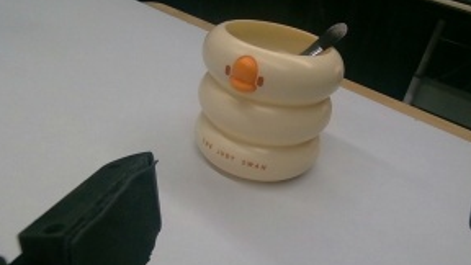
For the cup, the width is 9.5 cm.
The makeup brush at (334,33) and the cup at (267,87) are 7.5 cm apart.
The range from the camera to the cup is 22.1 cm.
